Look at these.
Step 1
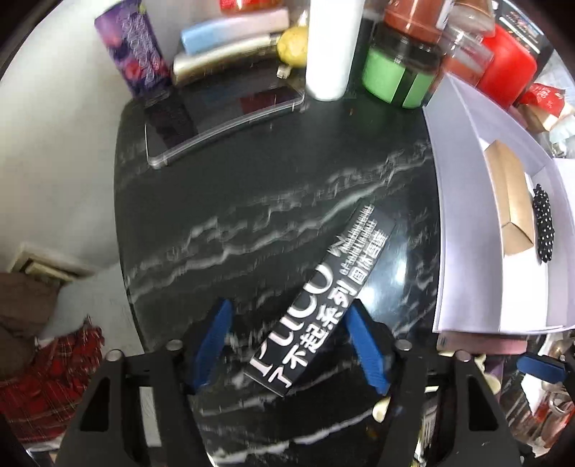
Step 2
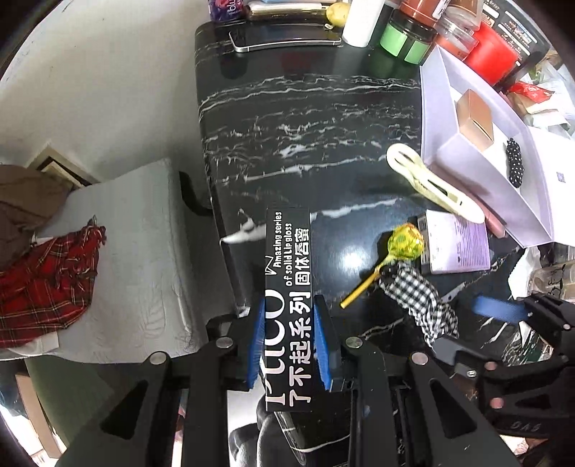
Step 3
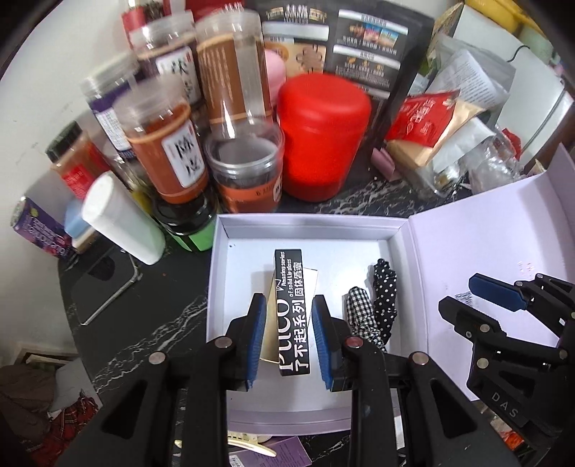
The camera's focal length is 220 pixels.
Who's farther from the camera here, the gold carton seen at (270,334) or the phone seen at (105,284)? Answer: phone
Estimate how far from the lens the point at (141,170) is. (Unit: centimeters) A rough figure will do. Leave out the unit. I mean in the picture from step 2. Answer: 45
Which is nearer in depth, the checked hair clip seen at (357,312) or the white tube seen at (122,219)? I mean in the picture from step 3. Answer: white tube
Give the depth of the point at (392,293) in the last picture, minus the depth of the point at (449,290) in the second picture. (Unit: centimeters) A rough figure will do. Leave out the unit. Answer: 7
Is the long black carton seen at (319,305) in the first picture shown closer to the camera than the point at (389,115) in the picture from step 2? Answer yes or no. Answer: yes
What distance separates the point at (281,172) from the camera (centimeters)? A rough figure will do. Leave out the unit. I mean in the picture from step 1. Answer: 15
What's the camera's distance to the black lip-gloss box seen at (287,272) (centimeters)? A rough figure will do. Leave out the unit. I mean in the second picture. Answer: 11
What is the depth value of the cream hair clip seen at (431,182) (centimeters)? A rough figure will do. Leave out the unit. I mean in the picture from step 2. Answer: 15
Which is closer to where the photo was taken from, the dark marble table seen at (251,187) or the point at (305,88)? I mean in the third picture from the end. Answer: dark marble table seen at (251,187)
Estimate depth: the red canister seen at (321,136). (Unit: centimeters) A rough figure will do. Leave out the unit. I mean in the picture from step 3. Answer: 20
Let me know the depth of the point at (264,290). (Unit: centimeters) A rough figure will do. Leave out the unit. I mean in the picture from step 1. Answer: 13
